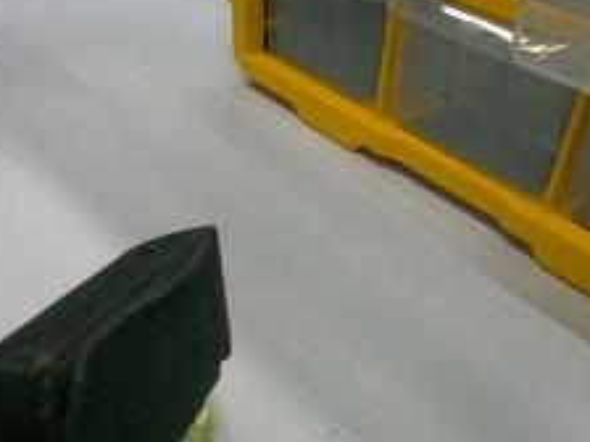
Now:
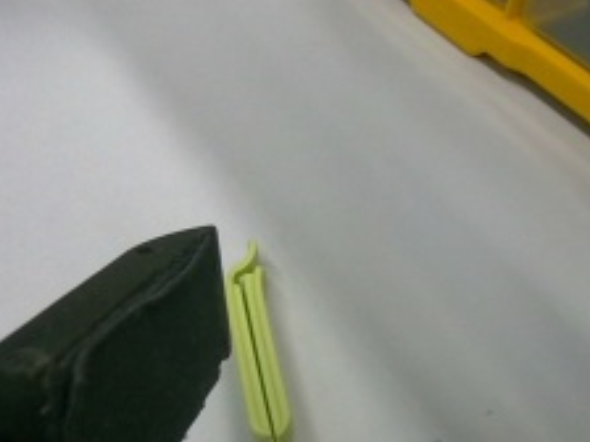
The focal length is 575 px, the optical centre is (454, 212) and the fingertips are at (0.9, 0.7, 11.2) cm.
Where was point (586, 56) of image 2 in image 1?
[442, 142]
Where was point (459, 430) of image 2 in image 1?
[353, 420]
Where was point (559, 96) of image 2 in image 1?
[424, 173]
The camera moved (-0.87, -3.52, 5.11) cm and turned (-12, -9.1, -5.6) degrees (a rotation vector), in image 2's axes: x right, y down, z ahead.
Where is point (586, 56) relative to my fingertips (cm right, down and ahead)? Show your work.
In image 1: (442, 142)
Lens distortion: small
With the camera's turn undone = (442, 142) rotated by (12, 9.1, 5.6) degrees = (549, 17)
Parallax in y = 17 - 56 = -39 px
Pixels from centre = 17 - 212 = -195 px
Depth = (focal length * move down - pixels from centre * move ahead) / parallax = (575 * (-3.52) - (-195) * 5.11) / (-39) = (-2024 - (-996.45)) / (-39) = -1027.55 / (-39) = 26.3 cm
Right of the camera = (x - centre x) * depth / focal length = (586 - 454) * 26.3 / 575 = 6.0 cm
Down from the camera = (y - centre y) * depth / focal length = (56 - 212) * 26.3 / 575 = -7.1 cm
From the fingertips = (right, down, depth) - fingertips = (6.0, -7.1, 26.3) - (0.9, 0.7, 11.2) = (5.1, -7.8, 15.1) cm
Would closing now pinch that exact spot? no
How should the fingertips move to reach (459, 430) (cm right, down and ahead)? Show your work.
In image 1: (353, 420)
Lens distortion: small
With the camera's turn undone = (353, 420) rotated by (12, 9.1, 5.6) degrees = (435, 284)
Parallax in y = 284 - 430 = -146 px
Pixels from centre = 284 - 212 = 72 px
Depth = (focal length * move down - pixels from centre * move ahead) / parallax = (575 * (-3.52) - 72 * 5.11) / (-146) = (-2024 - 367.92) / (-146) = -2391.92 / (-146) = 16.4 cm
Right of the camera = (x - centre x) * depth / focal length = (459 - 454) * 16.4 / 575 = 0.1 cm
Down from the camera = (y - centre y) * depth / focal length = (430 - 212) * 16.4 / 575 = 6.2 cm
From the fingertips = (right, down, depth) - fingertips = (0.1, 6.2, 16.4) - (0.9, 0.7, 11.2) = (-0.8, 5.5, 5.2) cm
Would closing now pinch that exact spot? no
